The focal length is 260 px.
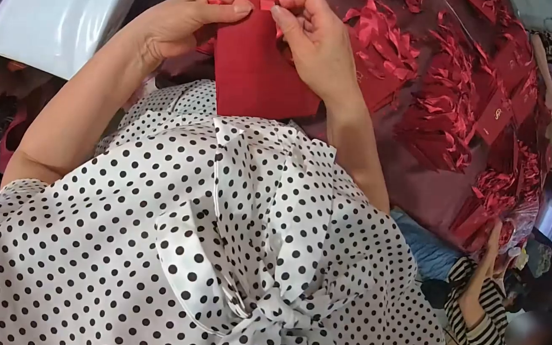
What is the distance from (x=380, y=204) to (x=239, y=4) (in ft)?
0.91

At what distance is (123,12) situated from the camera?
0.26 meters

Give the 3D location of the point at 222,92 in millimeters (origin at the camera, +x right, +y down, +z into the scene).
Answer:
(-57, -88, 269)

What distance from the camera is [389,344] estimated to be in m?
0.16

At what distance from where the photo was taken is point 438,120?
41.9cm

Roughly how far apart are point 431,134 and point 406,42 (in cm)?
18.2

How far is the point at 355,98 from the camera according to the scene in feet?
0.77

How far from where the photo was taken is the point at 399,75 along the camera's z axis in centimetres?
39.2

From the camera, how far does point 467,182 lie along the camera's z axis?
25.67 inches

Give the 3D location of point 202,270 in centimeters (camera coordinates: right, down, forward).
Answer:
(-2.9, 4.0, 9.7)

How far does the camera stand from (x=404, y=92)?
48.9 centimetres

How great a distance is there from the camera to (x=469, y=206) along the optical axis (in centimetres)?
69.8

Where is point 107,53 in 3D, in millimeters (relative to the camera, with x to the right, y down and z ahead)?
(-154, -116, 187)

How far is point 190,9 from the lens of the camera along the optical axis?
192mm
